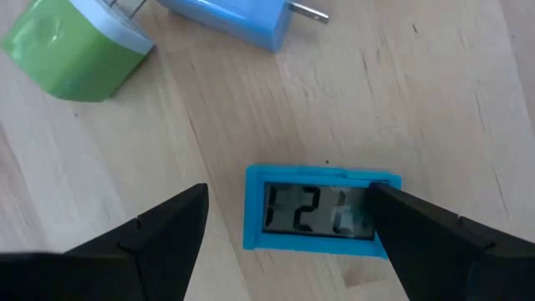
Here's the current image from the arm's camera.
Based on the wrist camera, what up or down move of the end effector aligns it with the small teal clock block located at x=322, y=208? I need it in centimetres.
Down by 0.7 centimetres.
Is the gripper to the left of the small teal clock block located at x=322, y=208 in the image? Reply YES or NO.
YES.
